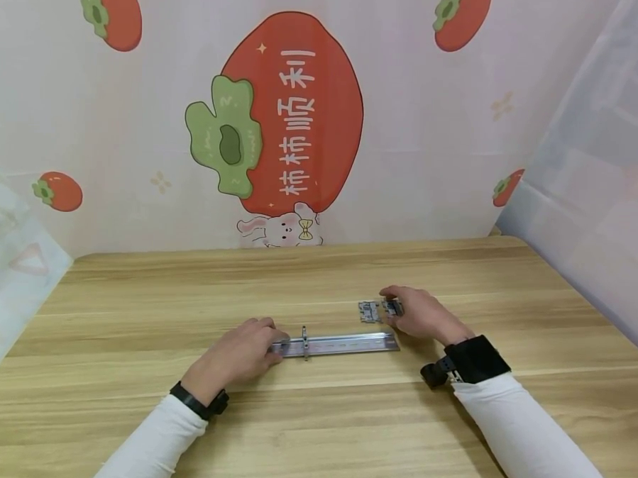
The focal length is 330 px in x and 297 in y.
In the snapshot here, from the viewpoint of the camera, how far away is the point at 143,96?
499 millimetres

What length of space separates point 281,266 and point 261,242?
0.308ft

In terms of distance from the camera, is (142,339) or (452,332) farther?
(142,339)

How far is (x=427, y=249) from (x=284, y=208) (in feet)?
1.091

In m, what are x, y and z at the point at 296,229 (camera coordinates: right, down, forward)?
(-0.052, -0.023, 0.738)

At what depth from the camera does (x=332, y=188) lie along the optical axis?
2.139 feet

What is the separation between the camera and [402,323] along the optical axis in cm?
51.3

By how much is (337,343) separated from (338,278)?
0.543 feet

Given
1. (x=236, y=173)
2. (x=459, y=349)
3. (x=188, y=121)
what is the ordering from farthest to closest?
1. (x=236, y=173)
2. (x=188, y=121)
3. (x=459, y=349)

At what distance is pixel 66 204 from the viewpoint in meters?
0.571

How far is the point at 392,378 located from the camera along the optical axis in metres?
0.501

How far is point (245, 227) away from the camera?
0.698 m

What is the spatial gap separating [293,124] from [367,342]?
43.0 cm

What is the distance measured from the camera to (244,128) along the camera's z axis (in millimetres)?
540

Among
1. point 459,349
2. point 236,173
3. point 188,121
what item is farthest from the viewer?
point 236,173

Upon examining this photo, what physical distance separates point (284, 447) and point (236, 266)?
0.381m

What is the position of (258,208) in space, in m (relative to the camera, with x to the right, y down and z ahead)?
(-0.127, -0.071, 0.688)

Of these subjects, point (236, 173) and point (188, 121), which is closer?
point (188, 121)

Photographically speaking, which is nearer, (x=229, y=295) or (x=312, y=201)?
(x=229, y=295)

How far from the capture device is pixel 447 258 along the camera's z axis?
29.37 inches

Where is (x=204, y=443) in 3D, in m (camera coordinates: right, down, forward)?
(-0.145, 0.287, 0.409)

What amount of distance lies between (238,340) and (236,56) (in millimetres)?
444

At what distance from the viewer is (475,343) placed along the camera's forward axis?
0.439 meters
